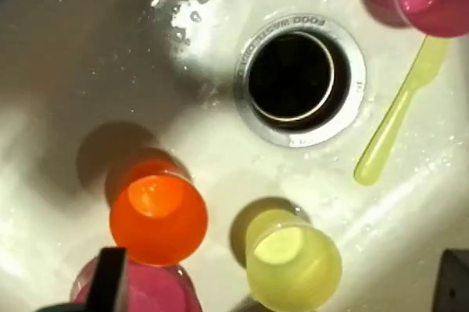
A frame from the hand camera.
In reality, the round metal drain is 0.111 meters wide.
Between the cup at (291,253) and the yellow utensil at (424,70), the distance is 0.192 meters.
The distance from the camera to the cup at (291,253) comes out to 0.498 meters.
